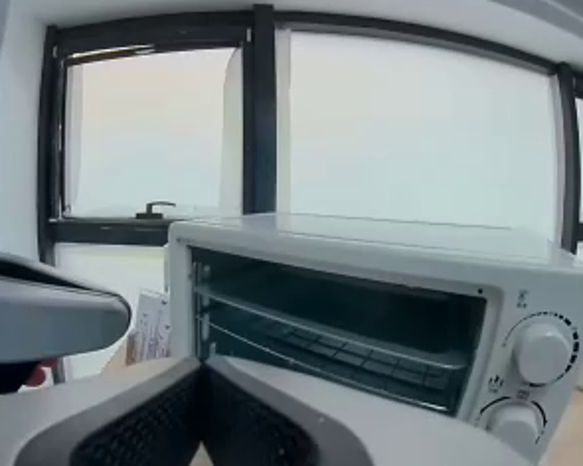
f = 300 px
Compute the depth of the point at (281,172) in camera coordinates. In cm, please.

Its depth is about 117.6 cm.

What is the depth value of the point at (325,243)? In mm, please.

Looks like 262 mm.

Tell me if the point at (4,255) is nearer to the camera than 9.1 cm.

No.

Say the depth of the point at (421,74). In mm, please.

I'd say 1259 mm.

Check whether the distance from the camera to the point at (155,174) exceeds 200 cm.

No.

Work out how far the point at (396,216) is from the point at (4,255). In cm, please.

About 134.8 cm apart.

